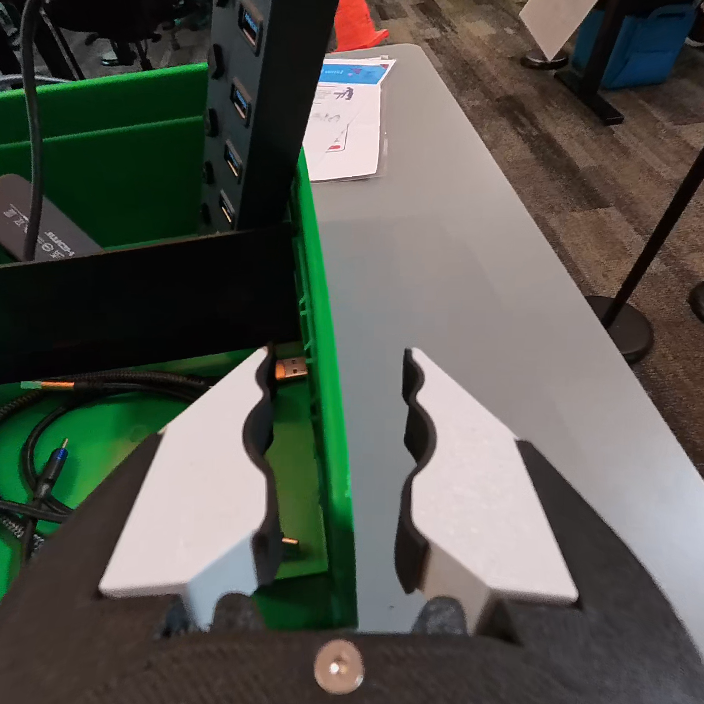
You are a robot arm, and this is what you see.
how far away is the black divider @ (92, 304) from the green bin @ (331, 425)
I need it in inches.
6.3
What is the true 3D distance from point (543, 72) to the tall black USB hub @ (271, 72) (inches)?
110.5
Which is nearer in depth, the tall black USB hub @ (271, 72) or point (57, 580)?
point (57, 580)
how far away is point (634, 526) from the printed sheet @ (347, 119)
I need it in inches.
16.6
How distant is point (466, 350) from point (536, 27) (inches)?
102.9
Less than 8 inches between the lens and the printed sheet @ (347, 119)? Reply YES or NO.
NO
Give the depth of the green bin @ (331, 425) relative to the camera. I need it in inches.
3.7
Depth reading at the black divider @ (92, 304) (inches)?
7.6
